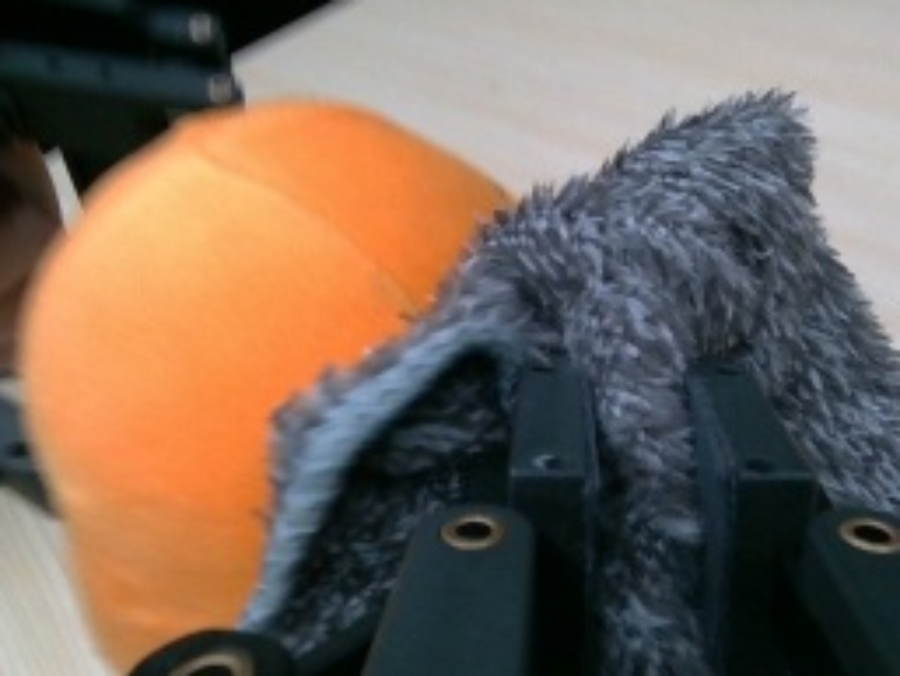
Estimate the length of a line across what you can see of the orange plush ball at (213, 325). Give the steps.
Actual size ≈ 8.6 cm
Edges: (71, 546), (353, 110)
Apparent size = √((353 - 71)² + (546 - 110)²) = 519 px
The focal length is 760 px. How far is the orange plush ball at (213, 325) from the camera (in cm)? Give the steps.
Depth = focal length × actual size / apparent size = 760 × 8.6 / 519 = 12.6 cm
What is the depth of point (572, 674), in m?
0.077
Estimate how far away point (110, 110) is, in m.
0.163
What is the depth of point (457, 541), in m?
0.069
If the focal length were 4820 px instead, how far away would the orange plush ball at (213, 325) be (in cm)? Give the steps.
Depth = focal length × actual size / apparent size = 4820 × 8.6 / 519 = 79.9 cm
